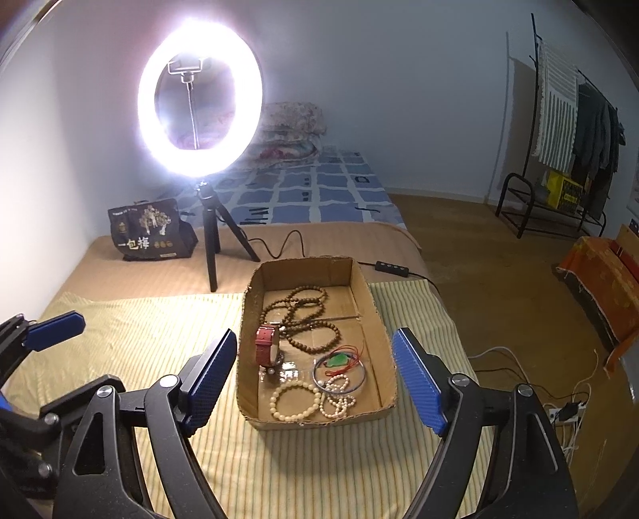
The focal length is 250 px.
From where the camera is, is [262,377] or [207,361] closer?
[207,361]

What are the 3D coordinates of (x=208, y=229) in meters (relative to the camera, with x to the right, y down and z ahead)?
(-0.197, -0.067, 0.425)

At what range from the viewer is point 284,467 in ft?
0.686

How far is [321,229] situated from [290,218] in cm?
13.1

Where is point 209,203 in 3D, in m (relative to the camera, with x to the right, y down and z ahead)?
(-0.192, -0.113, 0.411)

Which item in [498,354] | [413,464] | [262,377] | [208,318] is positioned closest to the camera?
[413,464]

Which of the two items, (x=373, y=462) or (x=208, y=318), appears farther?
(x=208, y=318)

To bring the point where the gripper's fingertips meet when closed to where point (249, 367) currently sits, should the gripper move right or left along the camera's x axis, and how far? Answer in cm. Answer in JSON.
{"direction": "left", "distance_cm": 8.3}

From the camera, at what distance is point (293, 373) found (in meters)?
0.309

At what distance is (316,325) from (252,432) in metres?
0.189

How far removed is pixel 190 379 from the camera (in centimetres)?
7.4

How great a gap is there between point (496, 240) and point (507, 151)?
87.8 centimetres

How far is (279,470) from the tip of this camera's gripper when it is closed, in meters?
0.215

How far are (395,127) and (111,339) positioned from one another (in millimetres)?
1781

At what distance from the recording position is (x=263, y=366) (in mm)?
292

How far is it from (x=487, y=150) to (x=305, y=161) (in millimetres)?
1455

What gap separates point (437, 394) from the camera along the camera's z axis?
0.068m

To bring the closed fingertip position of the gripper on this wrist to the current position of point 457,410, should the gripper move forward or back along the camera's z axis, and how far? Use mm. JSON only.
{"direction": "back", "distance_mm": 70}

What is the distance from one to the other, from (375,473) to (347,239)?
1.598 feet

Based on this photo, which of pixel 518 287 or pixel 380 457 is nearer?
pixel 380 457

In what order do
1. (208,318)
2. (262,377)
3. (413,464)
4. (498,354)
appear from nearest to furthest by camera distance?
(413,464)
(262,377)
(208,318)
(498,354)

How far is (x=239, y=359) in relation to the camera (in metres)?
0.265

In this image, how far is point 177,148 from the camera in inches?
13.58

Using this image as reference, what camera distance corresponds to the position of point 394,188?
1686mm

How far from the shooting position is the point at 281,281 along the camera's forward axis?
428mm

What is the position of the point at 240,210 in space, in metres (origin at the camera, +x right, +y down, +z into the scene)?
(-0.241, -0.180, 0.760)

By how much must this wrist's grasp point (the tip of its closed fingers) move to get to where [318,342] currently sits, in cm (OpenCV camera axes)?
(0.4, 7.7, 22.1)
